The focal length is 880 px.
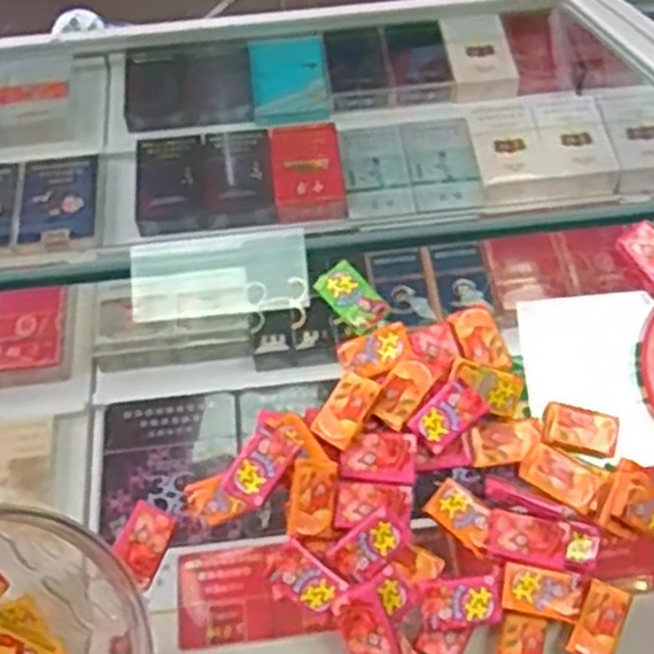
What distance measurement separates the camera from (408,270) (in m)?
0.658

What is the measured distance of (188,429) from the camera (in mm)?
612

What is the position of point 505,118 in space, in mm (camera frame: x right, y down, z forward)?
(149, -174, 724)

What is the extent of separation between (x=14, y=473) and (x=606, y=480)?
383 millimetres

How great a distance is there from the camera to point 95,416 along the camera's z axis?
0.617 meters

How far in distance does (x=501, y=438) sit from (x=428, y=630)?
0.308 ft

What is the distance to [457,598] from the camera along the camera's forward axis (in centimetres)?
39.8

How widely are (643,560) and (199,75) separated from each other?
52.8 centimetres

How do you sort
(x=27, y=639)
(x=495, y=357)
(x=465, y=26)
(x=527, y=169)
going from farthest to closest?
1. (x=465, y=26)
2. (x=527, y=169)
3. (x=495, y=357)
4. (x=27, y=639)

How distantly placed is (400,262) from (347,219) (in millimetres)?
56

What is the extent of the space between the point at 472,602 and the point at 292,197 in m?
0.381

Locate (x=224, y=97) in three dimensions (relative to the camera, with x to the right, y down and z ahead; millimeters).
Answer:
(-89, -199, 759)

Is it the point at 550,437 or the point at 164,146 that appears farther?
the point at 164,146

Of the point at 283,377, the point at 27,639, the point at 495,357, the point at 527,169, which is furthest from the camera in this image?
the point at 527,169

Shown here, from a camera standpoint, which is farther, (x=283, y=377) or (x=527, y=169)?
(x=527, y=169)

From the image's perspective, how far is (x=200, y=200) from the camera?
27.10 inches

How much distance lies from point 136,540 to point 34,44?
53.8 cm

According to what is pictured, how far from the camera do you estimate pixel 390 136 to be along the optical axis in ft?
2.390

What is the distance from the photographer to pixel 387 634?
0.393m

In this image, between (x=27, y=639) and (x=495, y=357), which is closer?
(x=27, y=639)

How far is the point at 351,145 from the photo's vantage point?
72.4 centimetres

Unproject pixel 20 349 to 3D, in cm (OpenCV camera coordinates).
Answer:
(-21.5, 1.5, 62.7)

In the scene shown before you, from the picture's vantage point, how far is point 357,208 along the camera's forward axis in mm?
686
